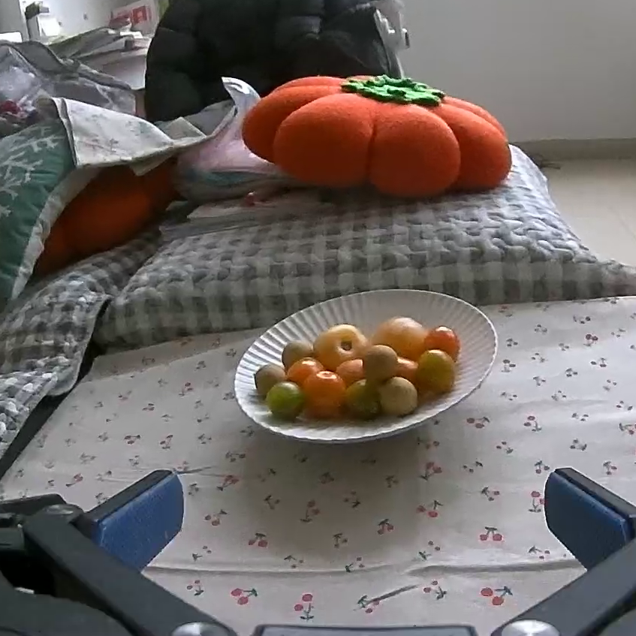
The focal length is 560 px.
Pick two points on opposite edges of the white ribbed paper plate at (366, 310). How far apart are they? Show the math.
Actual size ≈ 21.2 cm
Edges: (235, 388), (496, 344)
Size in pixels = √((496 − 235)² + (388 − 344)²) = 265 px
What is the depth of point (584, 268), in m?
0.546
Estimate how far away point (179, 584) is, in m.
0.330
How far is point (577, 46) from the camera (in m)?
2.059
